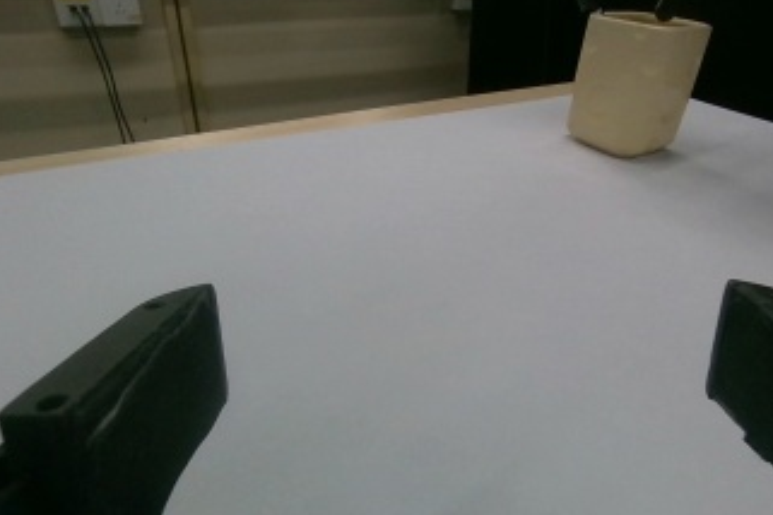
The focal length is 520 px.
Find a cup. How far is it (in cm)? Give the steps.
Pixel: (641, 54)
Endpoints: (579, 71), (689, 95)
Span in pixels = sqrt((689 - 579)^2 + (95 - 71)^2) = 113 px
True span: about 9.6 cm
Distance = focal length * true span / span in pixels = 520 * 9.6 / 113 = 44.2 cm
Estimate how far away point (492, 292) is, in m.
0.28
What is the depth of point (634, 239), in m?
0.34
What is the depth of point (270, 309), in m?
0.26
